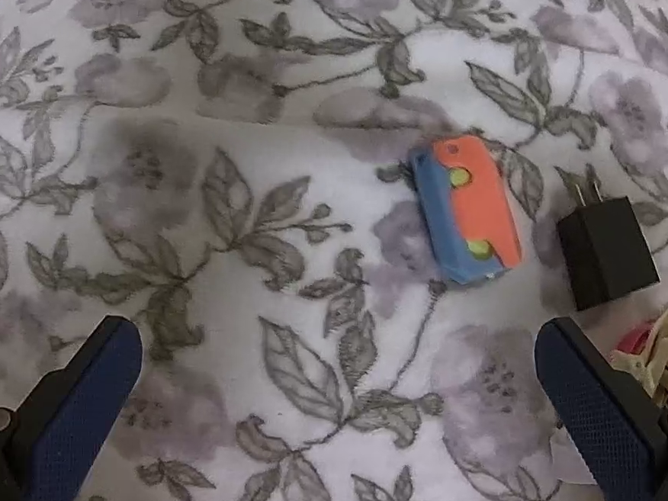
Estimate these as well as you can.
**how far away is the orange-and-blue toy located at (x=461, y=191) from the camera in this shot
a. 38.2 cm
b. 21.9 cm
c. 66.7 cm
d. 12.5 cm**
b.

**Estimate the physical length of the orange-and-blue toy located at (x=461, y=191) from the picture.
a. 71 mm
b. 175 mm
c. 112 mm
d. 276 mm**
a.

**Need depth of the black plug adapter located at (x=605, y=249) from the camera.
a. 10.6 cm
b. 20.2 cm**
b.

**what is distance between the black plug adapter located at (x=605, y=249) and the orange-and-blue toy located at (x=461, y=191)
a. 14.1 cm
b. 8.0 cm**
b.

